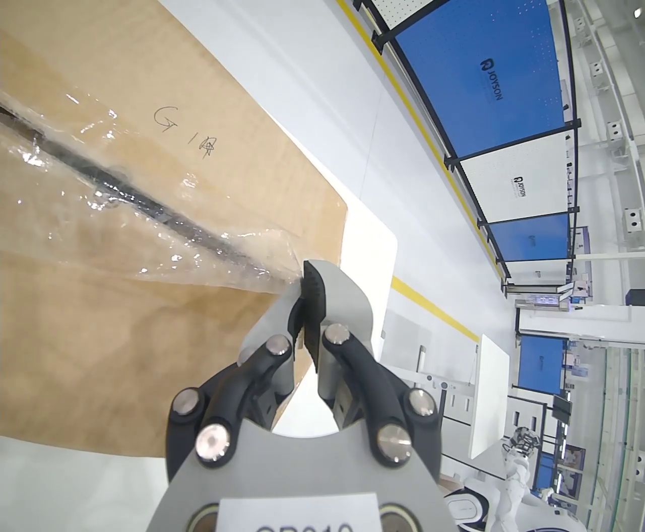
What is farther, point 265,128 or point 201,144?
point 265,128

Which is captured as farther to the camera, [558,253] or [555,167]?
[558,253]

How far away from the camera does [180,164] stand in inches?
5.04

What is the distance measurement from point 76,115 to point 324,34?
74.06 inches

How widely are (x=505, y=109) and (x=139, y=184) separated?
292.0 centimetres

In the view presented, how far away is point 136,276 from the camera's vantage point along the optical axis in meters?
0.112

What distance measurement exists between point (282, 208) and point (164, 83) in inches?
3.93

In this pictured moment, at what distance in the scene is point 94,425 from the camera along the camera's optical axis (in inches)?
4.44

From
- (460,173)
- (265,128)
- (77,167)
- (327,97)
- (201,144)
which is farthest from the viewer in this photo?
(460,173)

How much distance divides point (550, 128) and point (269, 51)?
8.272ft

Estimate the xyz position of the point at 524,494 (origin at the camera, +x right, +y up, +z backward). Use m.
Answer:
(0.988, -0.993, -1.025)

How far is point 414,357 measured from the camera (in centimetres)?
199.4

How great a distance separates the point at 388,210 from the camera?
1774 mm

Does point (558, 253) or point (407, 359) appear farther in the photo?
point (558, 253)

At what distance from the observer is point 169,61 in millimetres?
131

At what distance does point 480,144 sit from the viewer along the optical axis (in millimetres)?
2328

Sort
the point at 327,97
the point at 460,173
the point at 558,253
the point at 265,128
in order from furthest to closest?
the point at 558,253, the point at 460,173, the point at 327,97, the point at 265,128

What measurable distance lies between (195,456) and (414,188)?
2365 mm

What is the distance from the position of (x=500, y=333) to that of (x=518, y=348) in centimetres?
143.9

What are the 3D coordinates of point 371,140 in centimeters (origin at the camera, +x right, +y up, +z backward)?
(42.2, 94.2, -164.5)

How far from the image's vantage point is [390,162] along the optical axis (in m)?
1.816

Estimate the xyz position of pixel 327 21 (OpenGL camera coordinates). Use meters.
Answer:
(0.104, 1.590, -1.361)

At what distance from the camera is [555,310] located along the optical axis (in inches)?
179.44
